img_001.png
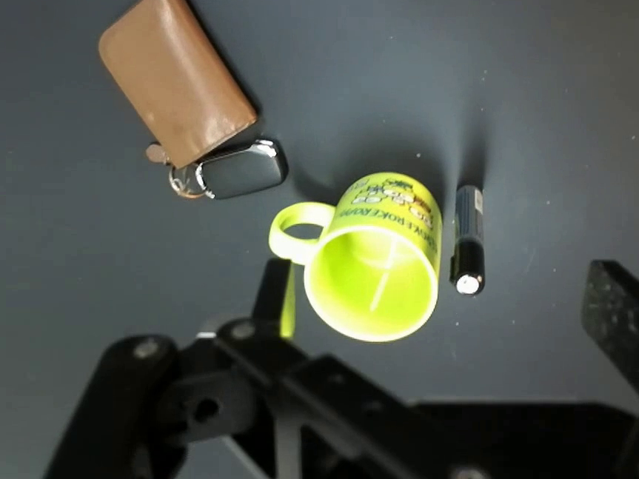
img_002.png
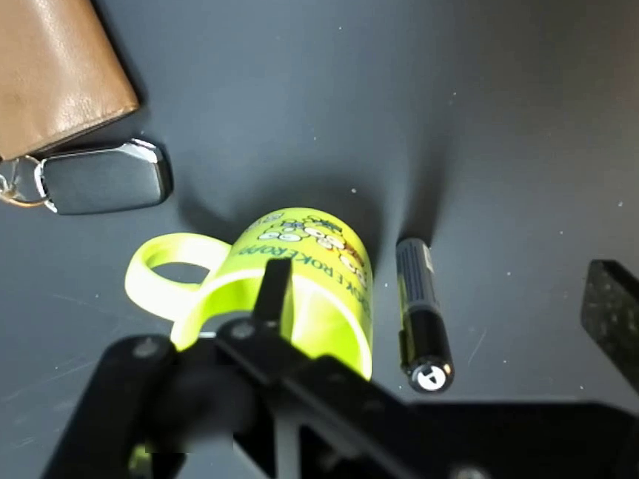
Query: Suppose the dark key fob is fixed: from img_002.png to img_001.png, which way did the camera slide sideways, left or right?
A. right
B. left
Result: B
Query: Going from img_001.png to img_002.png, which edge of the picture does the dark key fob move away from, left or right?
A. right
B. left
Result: A
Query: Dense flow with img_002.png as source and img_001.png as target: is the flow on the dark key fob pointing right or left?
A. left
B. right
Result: B
